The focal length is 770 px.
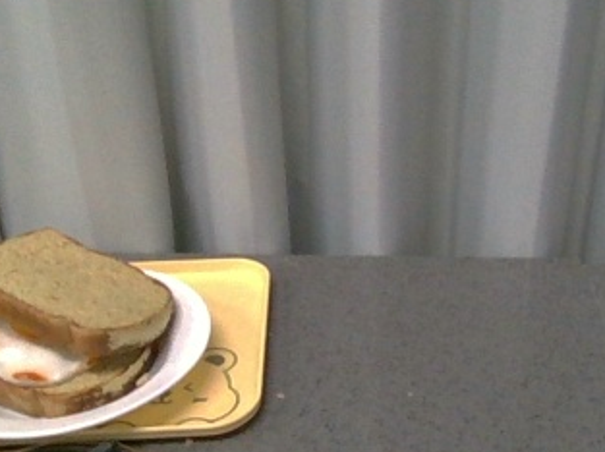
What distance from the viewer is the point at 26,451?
0.500m

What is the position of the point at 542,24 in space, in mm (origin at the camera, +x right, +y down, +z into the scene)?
(195, -164, 627)

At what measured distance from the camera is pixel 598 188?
0.718 metres

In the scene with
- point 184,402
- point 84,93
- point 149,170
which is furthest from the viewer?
point 149,170

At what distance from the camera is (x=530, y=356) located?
56.5cm

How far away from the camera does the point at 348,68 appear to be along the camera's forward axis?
681mm

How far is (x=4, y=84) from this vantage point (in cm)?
70.1

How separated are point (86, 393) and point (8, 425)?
5.1cm

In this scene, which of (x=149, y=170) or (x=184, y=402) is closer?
(x=184, y=402)

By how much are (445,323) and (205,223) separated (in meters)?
0.267

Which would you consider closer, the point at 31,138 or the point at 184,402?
the point at 184,402

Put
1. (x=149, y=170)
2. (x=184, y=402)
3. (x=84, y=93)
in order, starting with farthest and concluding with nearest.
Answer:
(x=149, y=170) → (x=84, y=93) → (x=184, y=402)

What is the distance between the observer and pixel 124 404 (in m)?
0.485

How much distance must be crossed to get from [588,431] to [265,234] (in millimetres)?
364

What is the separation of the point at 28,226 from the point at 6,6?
0.691 feet

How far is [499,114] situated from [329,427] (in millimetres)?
328

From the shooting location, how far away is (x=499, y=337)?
59.0 cm

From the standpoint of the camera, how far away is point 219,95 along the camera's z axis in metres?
0.686

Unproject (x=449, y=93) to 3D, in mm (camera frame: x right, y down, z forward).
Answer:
(134, -119, 701)

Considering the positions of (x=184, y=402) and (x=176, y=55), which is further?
(x=176, y=55)

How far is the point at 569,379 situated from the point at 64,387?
0.345 meters

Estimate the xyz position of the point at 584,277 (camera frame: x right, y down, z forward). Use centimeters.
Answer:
(25.3, 4.6, 67.2)

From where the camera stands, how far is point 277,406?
52.7 centimetres
